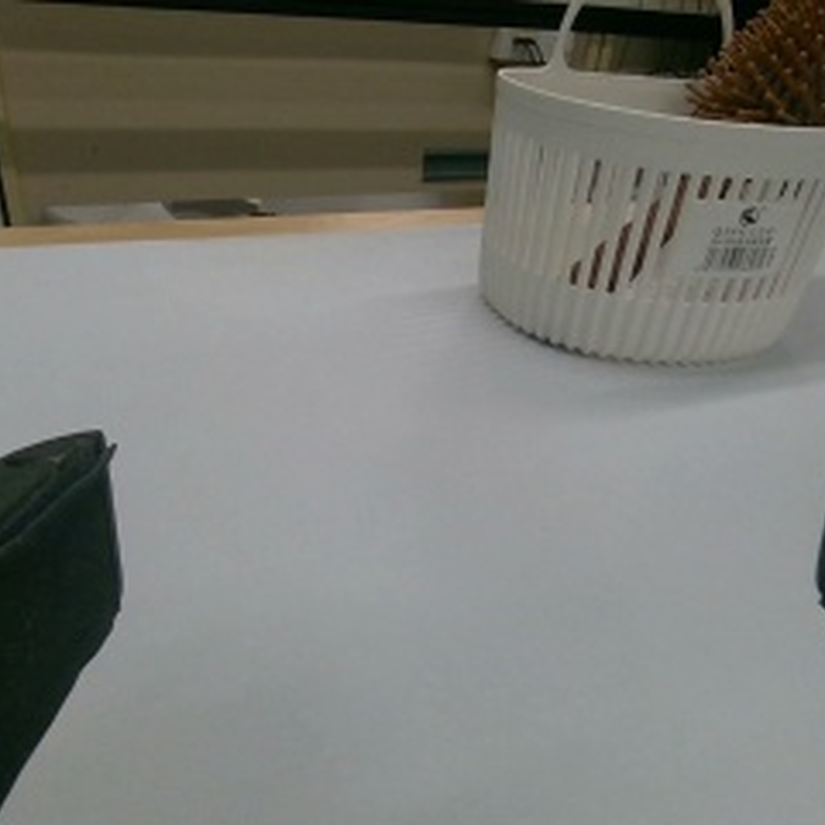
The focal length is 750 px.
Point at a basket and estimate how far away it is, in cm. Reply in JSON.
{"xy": [665, 211], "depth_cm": 27.7}
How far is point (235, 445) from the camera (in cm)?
24.8
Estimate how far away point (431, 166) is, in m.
1.576
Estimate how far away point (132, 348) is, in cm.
29.9
